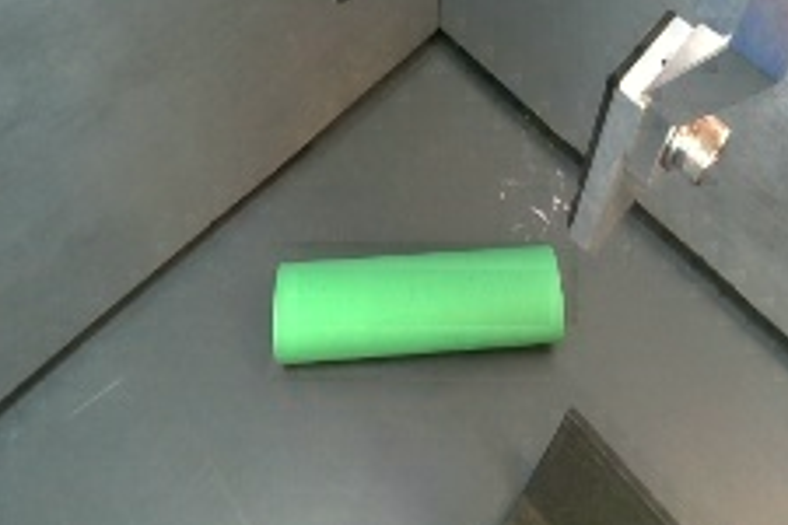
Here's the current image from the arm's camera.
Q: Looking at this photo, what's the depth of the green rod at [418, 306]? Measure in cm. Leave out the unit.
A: 28.4
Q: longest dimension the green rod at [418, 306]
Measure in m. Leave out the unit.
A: 0.148
